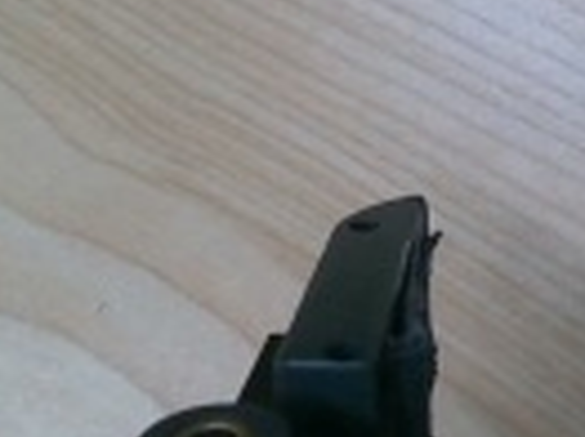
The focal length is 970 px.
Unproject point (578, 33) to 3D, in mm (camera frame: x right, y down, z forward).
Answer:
(41, -27, 133)

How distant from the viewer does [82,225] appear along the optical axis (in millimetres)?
154

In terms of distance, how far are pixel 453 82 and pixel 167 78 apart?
4.6cm

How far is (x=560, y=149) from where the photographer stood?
128 millimetres

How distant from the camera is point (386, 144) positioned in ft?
0.456

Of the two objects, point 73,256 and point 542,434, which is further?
point 73,256

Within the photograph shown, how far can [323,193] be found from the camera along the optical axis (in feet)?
0.459

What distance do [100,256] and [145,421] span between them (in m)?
0.026

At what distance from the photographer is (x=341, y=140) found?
142 mm

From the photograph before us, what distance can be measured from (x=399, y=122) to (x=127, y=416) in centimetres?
5.5

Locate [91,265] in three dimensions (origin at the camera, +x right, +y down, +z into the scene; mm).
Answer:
(-28, 7, 151)

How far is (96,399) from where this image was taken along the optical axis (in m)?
0.142

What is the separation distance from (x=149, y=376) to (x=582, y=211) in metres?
0.063

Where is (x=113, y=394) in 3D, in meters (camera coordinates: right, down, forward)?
(-0.023, 0.024, 0.141)

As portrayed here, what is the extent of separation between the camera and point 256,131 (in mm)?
148

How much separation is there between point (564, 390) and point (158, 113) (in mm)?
76

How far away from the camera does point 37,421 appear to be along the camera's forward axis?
144 millimetres

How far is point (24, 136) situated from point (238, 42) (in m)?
0.037

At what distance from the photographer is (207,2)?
16.1 centimetres
